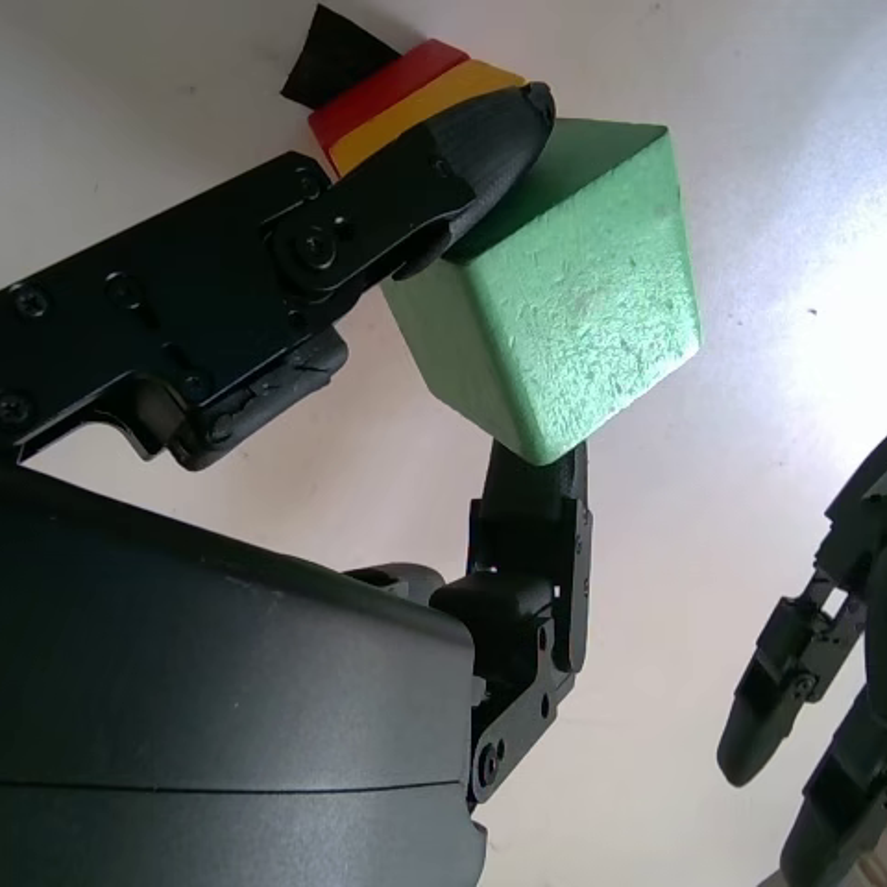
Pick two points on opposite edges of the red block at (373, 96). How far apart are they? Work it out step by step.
True span: about 4.8 cm
Edge pixels: (316, 136), (447, 46)
Apparent span = sqrt((447 - 316)^2 + (136 - 46)^2) = 159 px
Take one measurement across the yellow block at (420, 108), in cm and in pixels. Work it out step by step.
True span: about 4.9 cm
Edge pixels: (332, 154), (500, 69)
Apparent span = sqrt((500 - 332)^2 + (154 - 69)^2) = 188 px
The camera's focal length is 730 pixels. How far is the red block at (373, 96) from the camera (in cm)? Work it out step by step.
Distance = focal length * true span / apparent span = 730 * 4.8 / 159 = 22.0 cm
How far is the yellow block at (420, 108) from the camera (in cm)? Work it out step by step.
Distance = focal length * true span / apparent span = 730 * 4.9 / 188 = 19.0 cm
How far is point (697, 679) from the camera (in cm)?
48.3
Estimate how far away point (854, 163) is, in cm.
30.0
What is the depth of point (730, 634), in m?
0.465
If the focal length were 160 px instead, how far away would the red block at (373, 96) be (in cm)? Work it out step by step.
Distance = focal length * true span / apparent span = 160 * 4.8 / 159 = 4.8 cm
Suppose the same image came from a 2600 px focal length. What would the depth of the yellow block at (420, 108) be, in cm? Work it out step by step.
Distance = focal length * true span / apparent span = 2600 * 4.9 / 188 = 67.8 cm
